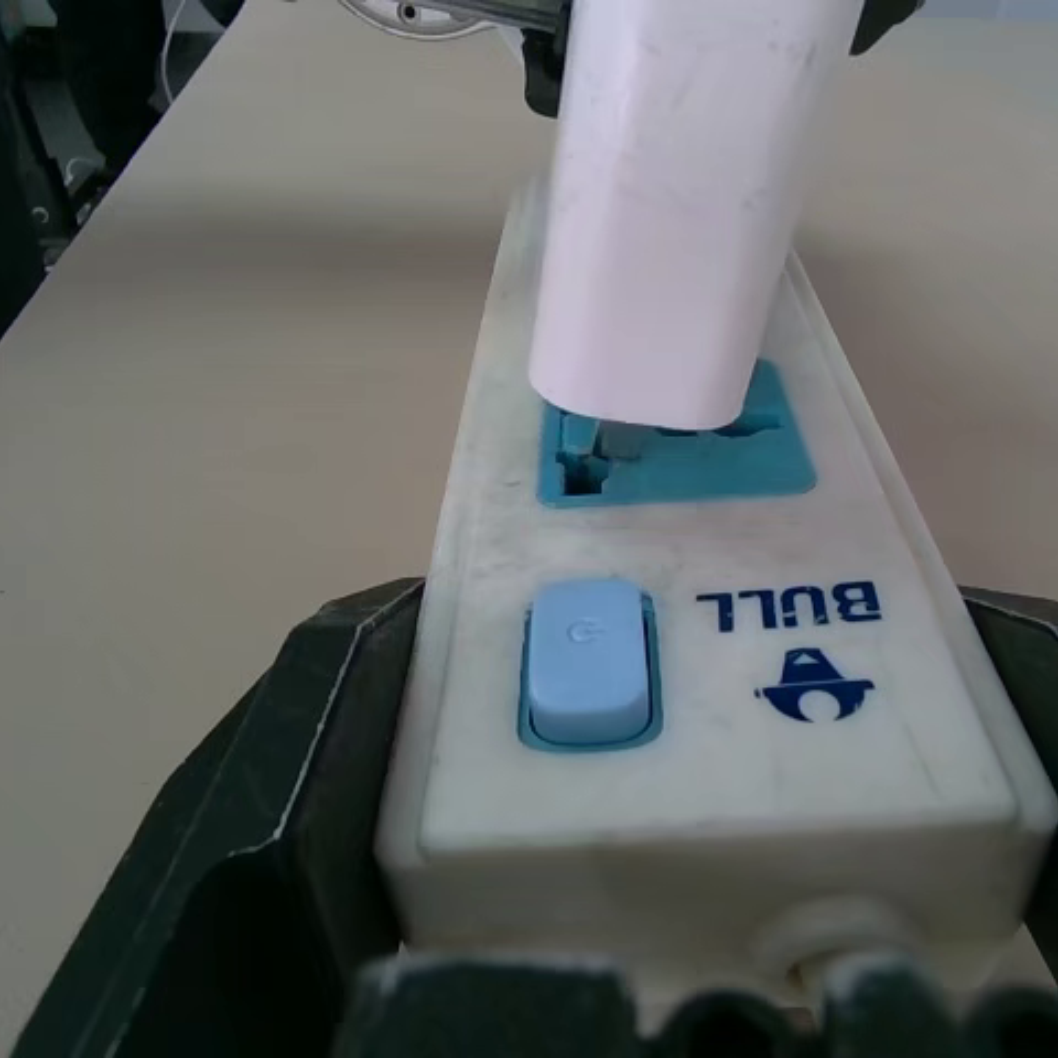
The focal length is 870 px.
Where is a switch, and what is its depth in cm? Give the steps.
Location: (589, 662)
Edges: (525, 662), (646, 662)
Size in the image = 646 − 525 = 121 px
Actual size ≈ 1.1 cm
Depth = focal length × actual size ÷ size in the image = 870 × 1.1 ÷ 121 = 7.9 cm
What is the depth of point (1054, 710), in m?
0.07
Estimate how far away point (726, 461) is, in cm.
10.2
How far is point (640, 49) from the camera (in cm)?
7.0
